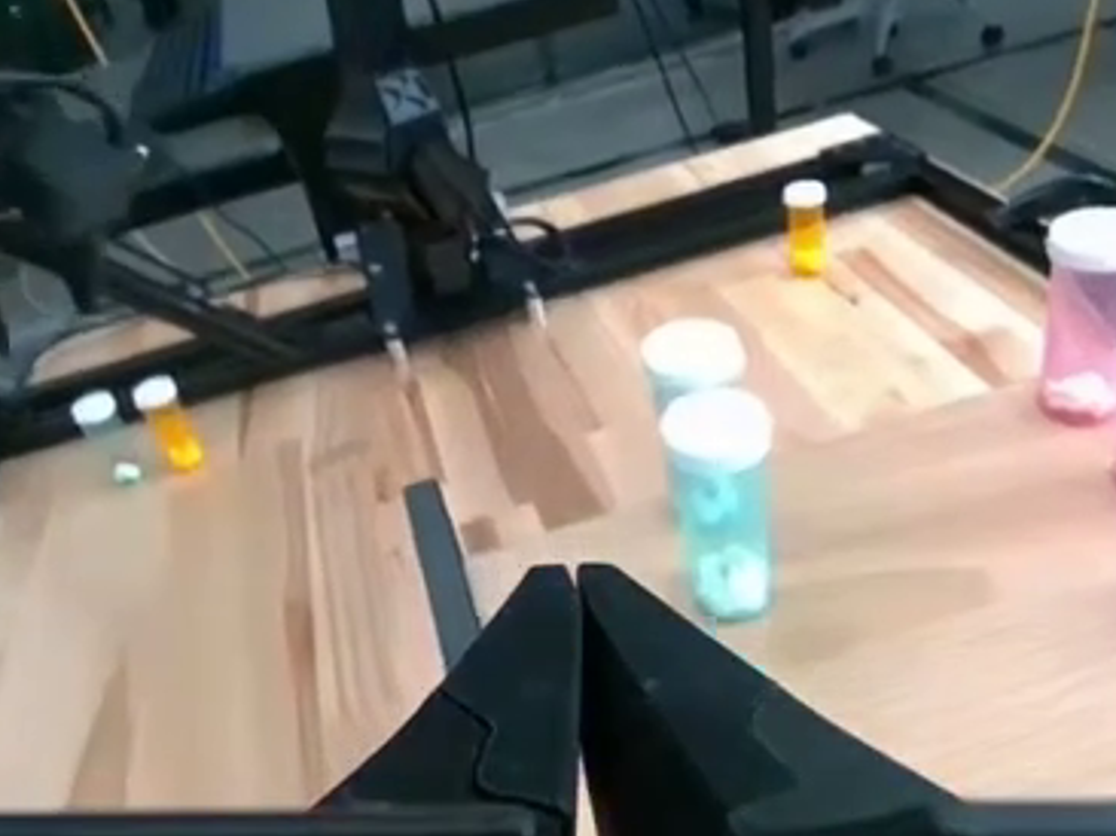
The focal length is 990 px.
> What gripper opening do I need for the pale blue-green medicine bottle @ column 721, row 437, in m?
0.024 meters
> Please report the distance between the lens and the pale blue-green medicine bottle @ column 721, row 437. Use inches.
9.5 inches
